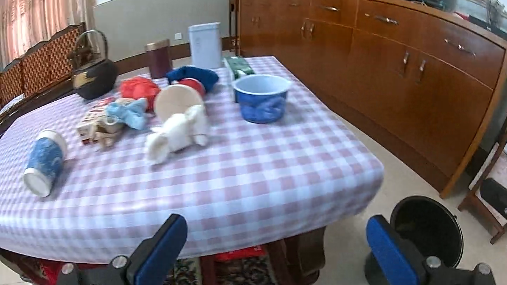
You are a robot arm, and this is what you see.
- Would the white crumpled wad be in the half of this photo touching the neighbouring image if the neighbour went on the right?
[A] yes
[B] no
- B
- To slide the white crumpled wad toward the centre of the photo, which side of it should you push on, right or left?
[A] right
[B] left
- B
